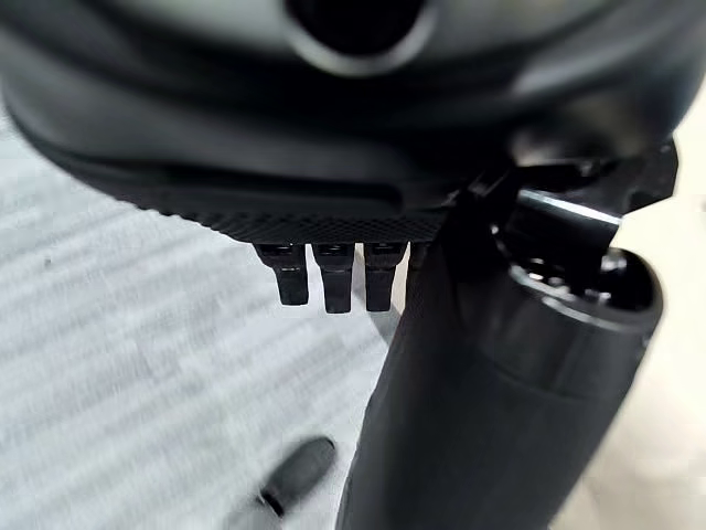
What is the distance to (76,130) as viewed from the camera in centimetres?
5.0

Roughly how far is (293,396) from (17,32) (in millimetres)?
623

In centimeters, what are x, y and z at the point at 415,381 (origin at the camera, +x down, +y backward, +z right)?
(2.2, -7.0, 1.0)

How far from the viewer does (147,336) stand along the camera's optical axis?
61.1cm

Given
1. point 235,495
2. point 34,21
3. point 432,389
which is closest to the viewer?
point 34,21

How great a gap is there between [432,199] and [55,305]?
0.808 metres

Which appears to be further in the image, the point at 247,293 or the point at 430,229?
the point at 247,293

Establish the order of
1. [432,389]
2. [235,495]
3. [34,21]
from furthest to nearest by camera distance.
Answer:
1. [235,495]
2. [432,389]
3. [34,21]

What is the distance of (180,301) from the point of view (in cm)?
63.9

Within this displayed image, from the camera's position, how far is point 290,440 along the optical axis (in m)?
0.581

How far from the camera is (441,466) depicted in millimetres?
66

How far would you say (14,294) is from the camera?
61.2cm

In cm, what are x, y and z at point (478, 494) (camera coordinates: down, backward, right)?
(4.2, -6.4, 2.1)

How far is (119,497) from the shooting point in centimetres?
51.9

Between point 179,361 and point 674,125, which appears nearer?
point 674,125

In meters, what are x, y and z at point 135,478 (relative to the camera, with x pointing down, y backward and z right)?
(0.319, -0.530, -0.372)

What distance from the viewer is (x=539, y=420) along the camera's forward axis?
0.183 feet

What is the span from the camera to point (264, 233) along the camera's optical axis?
87 mm

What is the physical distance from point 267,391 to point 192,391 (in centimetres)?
12.7

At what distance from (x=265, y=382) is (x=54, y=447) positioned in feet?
1.097

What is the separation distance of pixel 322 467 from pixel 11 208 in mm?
798

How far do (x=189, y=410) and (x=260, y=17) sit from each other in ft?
2.181

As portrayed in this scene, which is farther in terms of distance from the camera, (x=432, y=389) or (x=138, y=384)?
(x=138, y=384)
